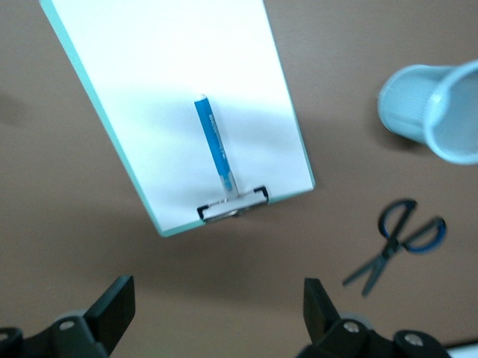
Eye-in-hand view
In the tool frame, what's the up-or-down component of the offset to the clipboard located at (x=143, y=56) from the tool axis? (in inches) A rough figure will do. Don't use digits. Up by seven inches.
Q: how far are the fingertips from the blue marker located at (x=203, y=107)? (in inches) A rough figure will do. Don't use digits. Nine inches.
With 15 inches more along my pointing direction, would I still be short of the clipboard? Nope.
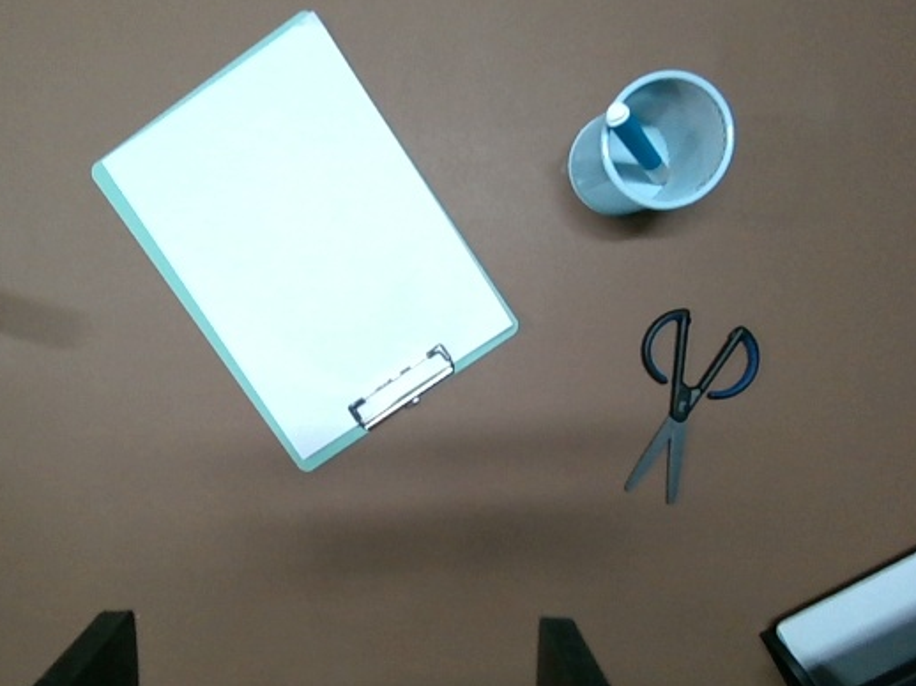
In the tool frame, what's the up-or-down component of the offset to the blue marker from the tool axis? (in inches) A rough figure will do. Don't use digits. Up by eight inches.
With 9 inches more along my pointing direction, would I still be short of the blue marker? Yep.
